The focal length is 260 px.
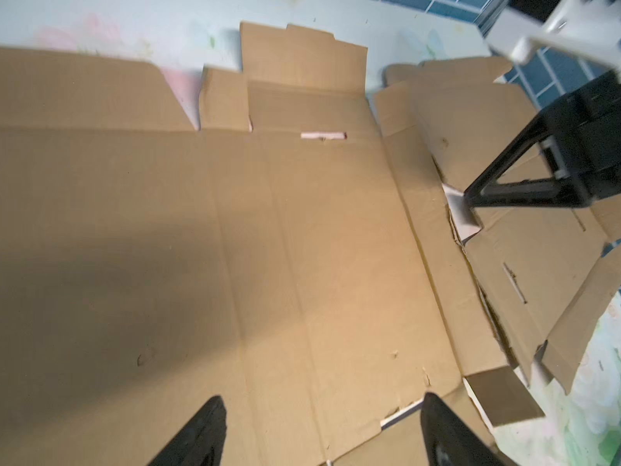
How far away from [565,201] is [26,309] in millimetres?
350

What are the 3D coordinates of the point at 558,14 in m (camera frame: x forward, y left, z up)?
(0.174, -0.160, 0.130)

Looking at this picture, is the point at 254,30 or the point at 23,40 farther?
the point at 254,30

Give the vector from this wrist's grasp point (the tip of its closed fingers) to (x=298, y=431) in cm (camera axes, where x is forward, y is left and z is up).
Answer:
(9.9, 1.2, -8.3)

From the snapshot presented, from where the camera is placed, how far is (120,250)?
7.58 inches

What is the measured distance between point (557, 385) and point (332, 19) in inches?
21.60

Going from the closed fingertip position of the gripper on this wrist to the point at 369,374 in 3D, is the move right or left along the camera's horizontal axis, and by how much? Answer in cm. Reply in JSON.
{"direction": "right", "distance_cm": 5.0}

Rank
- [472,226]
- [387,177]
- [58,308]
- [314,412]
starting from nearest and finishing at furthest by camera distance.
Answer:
[58,308] < [314,412] < [387,177] < [472,226]

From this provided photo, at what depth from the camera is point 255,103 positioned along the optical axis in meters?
0.285

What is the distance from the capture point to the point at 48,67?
0.731 feet

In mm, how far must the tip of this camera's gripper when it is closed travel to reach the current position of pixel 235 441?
127

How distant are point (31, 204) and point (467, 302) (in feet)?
1.316

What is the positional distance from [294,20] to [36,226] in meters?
0.342

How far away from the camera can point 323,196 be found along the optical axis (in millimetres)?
274

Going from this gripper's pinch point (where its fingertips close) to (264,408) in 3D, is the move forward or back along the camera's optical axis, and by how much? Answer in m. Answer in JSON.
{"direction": "forward", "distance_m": 0.097}

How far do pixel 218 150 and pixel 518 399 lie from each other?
376 mm

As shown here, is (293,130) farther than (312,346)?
Yes

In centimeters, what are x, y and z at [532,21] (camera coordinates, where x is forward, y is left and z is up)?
(18.1, -14.9, 13.1)

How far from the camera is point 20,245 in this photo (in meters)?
0.175

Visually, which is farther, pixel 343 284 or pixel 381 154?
pixel 381 154

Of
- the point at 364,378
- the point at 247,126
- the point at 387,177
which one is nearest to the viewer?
the point at 364,378

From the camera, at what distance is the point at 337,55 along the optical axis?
1.139 ft

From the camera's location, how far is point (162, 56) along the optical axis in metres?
0.264

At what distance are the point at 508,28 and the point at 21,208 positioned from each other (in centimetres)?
35.0

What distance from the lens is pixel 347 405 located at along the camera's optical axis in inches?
8.19

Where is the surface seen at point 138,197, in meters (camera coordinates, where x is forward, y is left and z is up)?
(0.210, 0.132, 0.024)

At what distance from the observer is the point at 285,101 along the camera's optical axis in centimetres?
30.1
